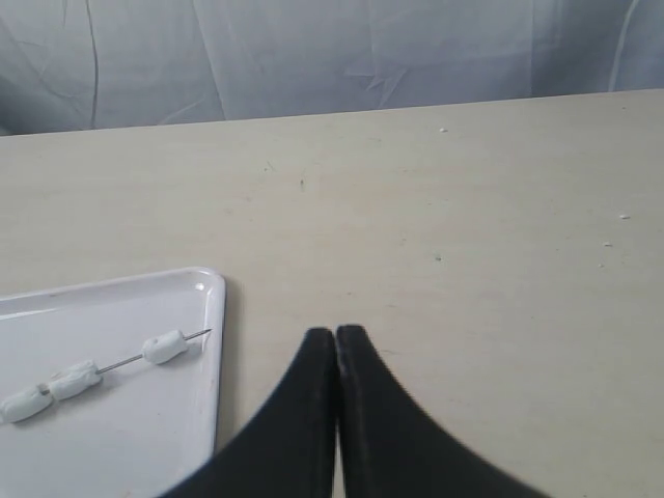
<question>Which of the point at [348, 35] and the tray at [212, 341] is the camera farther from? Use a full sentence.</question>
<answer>Comparing the point at [348, 35] with the tray at [212, 341], the object at greater depth is the point at [348, 35].</answer>
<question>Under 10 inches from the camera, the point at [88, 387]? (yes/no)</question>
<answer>No</answer>
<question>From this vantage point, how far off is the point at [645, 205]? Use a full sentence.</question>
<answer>The camera is separated from the point at [645, 205] by 17.9 inches.</answer>
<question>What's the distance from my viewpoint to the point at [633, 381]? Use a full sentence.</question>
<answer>The camera's distance to the point at [633, 381] comes out to 12.2 inches.</answer>
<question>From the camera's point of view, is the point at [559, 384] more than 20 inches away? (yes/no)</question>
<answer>No</answer>
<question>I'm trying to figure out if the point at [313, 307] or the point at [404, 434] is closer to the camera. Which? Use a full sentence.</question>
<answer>For the point at [313, 307] versus the point at [404, 434], closer to the camera is the point at [404, 434].</answer>
